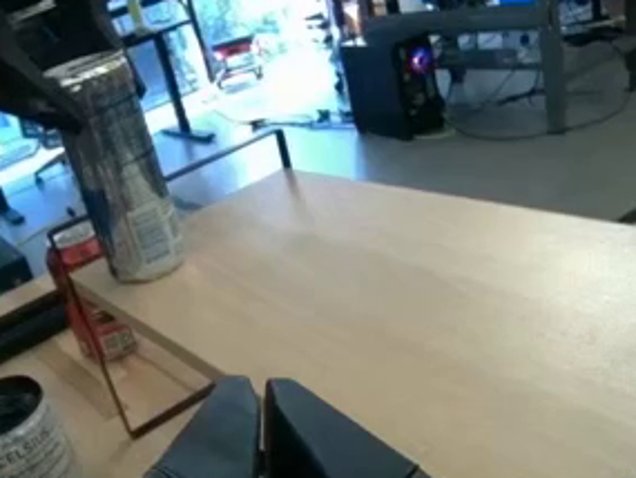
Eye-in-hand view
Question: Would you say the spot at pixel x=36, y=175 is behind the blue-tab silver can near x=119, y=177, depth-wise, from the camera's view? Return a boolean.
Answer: True

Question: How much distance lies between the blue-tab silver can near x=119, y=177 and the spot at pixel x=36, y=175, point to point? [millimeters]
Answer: 3580 mm.

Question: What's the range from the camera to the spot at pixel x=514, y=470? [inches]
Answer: 8.8 in.

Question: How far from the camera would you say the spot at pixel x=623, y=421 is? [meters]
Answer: 0.235 m.

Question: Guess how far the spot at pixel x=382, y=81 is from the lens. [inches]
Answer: 144.7 in.

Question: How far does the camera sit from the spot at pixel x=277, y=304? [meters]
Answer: 0.336 m.

